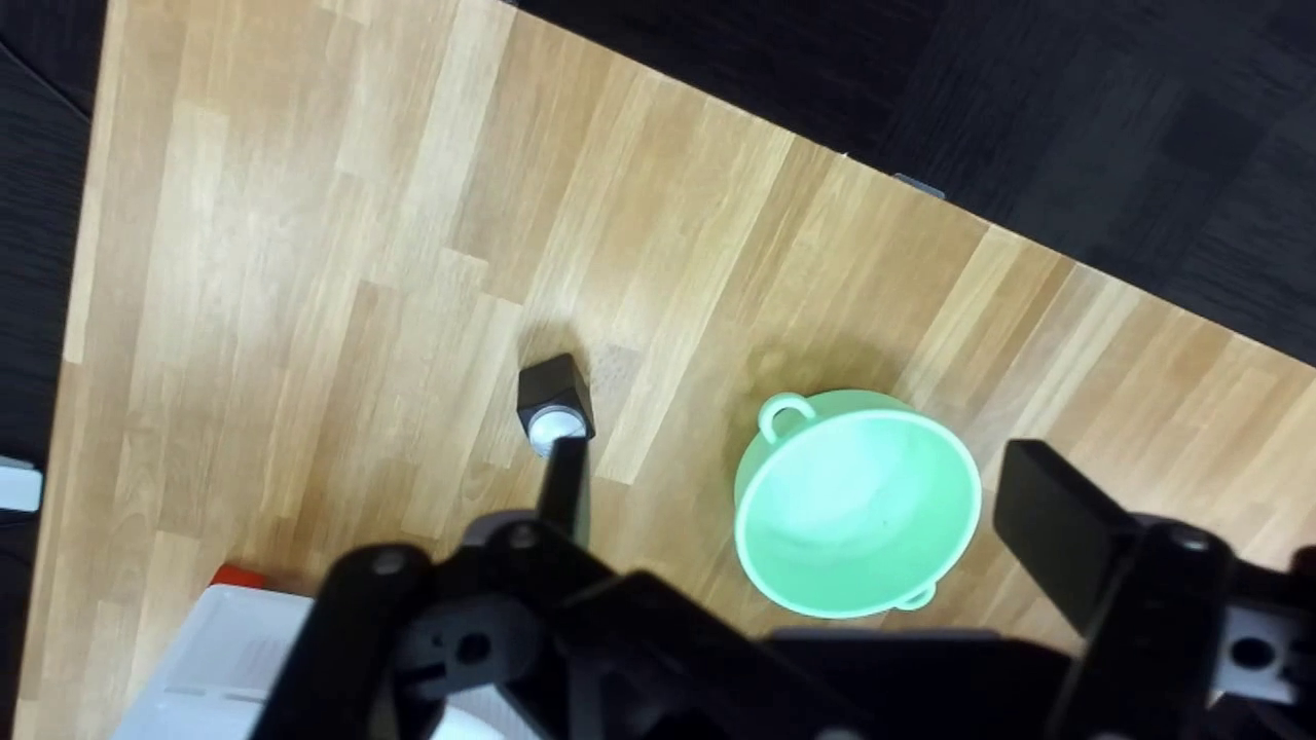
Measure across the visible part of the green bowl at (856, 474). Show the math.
Actual size ≈ 15.5 cm
Edges: (735, 504), (980, 504)
Size in pixels = 980 − 735 = 245 px
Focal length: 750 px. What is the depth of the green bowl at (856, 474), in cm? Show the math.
Depth = focal length × actual size / size in pixels = 750 × 15.5 / 245 = 47.4 cm
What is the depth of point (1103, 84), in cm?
115.3
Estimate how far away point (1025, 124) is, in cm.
117.1
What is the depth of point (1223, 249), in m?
1.27
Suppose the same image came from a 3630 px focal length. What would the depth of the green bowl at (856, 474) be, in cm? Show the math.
Depth = focal length × actual size / size in pixels = 3630 × 15.5 / 245 = 229.7 cm
